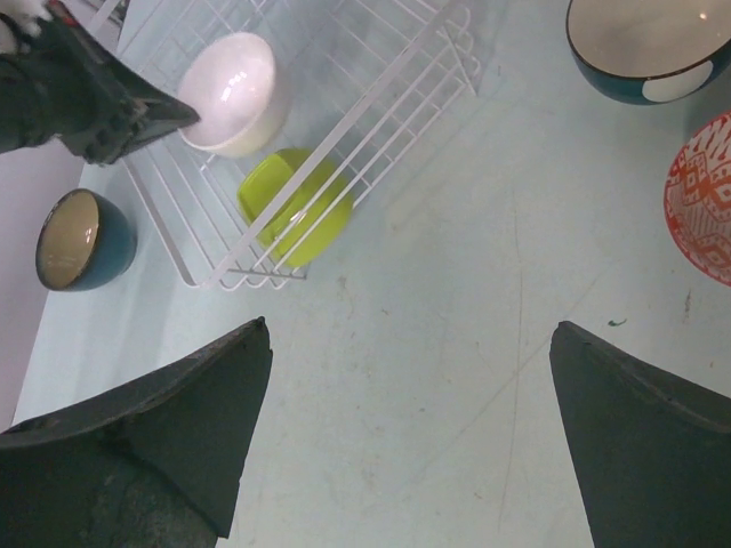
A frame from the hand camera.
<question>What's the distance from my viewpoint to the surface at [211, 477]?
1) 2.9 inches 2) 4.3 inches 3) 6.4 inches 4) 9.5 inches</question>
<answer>2</answer>
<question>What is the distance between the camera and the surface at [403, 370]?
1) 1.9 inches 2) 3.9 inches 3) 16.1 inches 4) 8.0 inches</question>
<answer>3</answer>
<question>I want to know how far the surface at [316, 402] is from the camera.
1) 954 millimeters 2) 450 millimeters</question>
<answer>2</answer>
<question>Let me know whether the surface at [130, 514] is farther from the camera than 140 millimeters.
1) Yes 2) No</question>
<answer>2</answer>
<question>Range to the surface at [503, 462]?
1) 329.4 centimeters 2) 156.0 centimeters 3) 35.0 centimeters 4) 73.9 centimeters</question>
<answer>3</answer>
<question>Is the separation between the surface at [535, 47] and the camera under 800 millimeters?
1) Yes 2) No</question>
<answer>1</answer>
